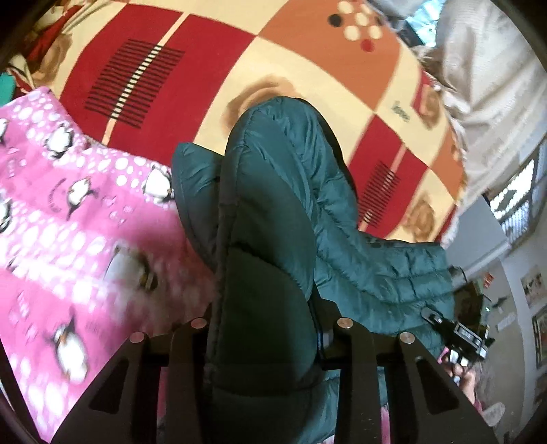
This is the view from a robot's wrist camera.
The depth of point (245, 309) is 6.7 cm.
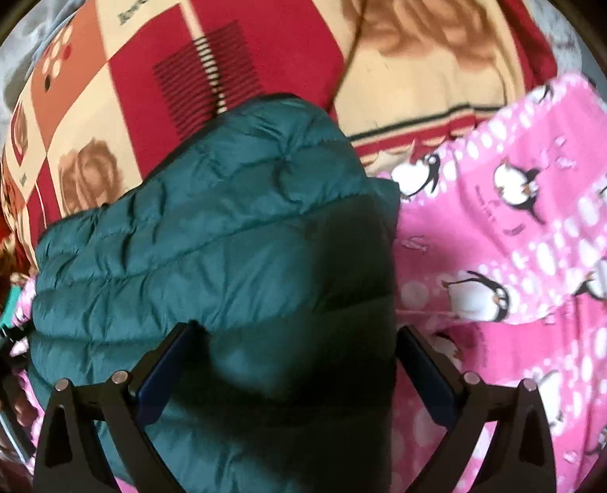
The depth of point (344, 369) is 8.3 cm.
